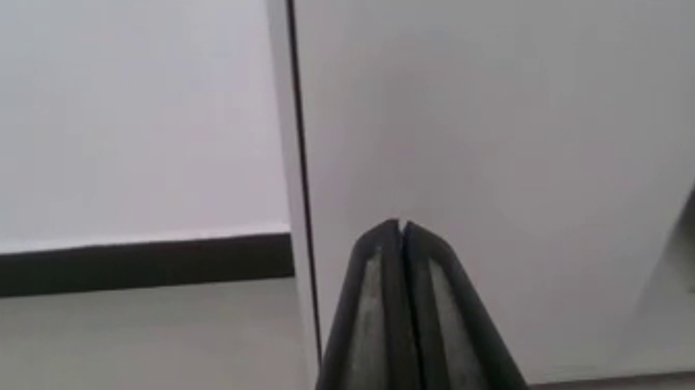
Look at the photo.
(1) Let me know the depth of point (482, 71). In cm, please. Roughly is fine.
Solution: approx. 30 cm
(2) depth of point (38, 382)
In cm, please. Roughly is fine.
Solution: approx. 60 cm
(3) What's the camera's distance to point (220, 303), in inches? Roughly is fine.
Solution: approx. 26 in
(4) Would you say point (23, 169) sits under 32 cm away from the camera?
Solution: no
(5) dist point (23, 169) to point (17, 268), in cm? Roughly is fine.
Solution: approx. 11 cm
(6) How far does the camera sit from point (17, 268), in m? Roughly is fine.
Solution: approx. 0.64 m
